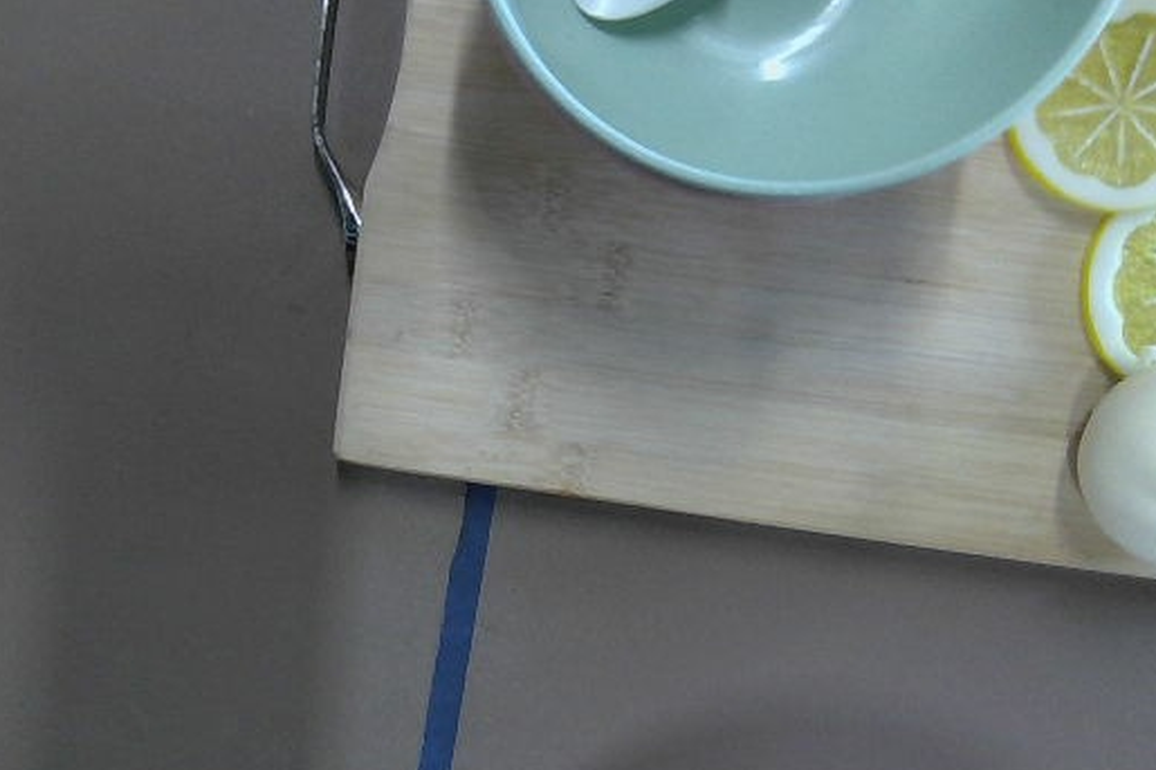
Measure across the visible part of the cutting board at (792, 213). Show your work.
Real size ≈ 19.5 cm
Edge pixels: (377, 156), (1080, 254)
Size in the image = √((1080 - 377)² + (254 - 156)²) = 710 px
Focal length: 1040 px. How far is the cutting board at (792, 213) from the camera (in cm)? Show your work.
Depth = focal length × real size / size in the image = 1040 × 19.5 / 710 = 28.6 cm
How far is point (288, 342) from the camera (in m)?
0.308
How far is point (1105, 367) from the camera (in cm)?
28.6
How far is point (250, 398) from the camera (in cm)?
31.0
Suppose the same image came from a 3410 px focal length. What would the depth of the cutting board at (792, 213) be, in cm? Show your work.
Depth = focal length × real size / size in the image = 3410 × 19.5 / 710 = 93.7 cm
